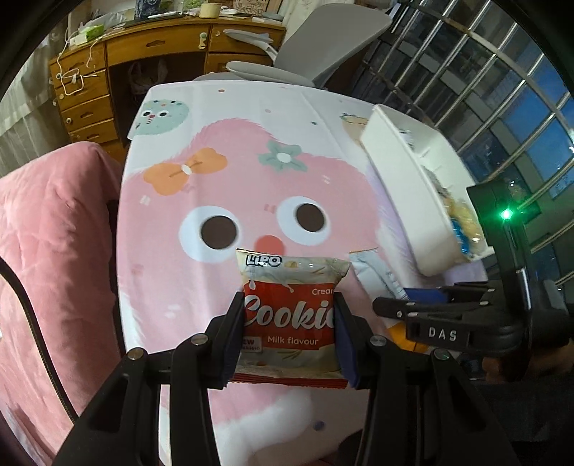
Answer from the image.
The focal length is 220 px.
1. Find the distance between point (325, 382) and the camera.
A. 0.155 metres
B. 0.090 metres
B.
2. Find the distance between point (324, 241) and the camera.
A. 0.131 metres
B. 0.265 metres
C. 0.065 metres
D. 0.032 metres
B.
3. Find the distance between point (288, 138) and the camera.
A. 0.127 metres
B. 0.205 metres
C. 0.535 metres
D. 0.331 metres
D.
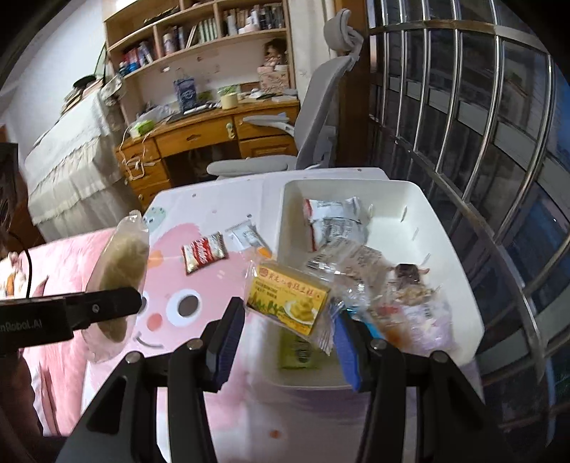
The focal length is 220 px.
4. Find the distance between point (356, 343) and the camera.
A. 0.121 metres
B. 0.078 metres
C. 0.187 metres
B.
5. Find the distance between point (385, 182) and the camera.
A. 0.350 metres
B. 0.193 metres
A.
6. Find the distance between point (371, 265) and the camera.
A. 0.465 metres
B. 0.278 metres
B.
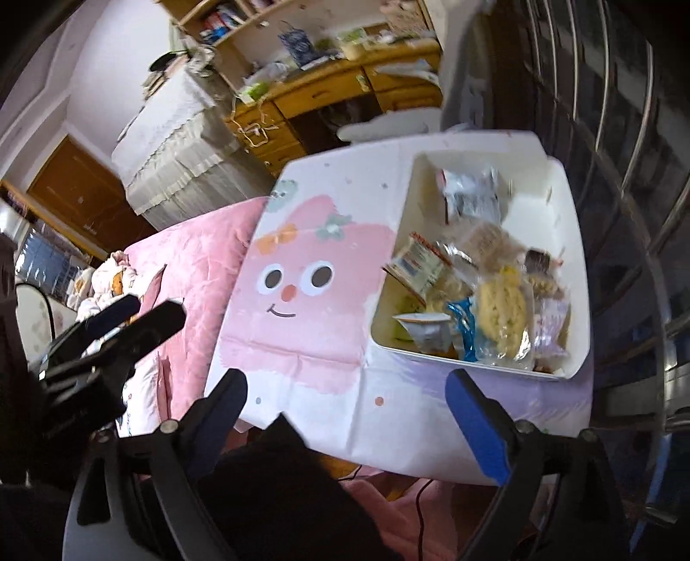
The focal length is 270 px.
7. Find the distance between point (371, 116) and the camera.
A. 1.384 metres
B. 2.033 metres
A.
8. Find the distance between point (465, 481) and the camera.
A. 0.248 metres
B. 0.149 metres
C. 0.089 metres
A.
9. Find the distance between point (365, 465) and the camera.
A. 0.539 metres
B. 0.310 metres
B.
